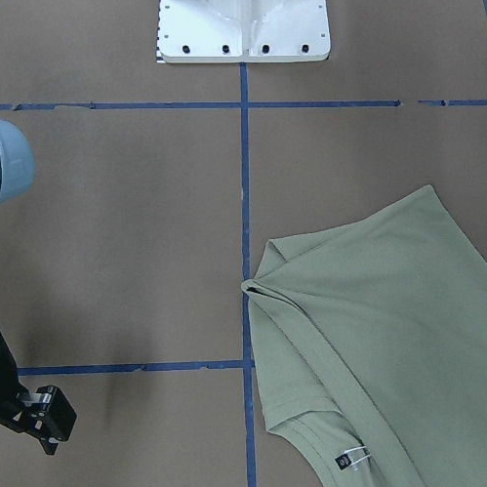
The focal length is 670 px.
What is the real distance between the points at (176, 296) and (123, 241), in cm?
10.6
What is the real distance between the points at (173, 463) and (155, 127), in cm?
47.7
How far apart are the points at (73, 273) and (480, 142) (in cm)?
60.6
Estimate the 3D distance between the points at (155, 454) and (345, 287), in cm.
31.1
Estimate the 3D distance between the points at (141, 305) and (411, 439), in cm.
37.4
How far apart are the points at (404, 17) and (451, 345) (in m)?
0.560
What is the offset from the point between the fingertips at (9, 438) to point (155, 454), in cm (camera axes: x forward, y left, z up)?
9.6, -13.0, -4.1
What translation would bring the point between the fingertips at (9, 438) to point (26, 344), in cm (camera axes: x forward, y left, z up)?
14.7, 4.0, 8.2
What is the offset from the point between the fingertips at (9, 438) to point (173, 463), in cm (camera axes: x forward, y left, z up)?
9.3, -15.1, -5.1
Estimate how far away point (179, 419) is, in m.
0.806
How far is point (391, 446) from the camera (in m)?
0.788
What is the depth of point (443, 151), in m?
0.980
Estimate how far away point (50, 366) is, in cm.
82.2
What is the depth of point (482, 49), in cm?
106.8
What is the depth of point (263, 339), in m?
0.839
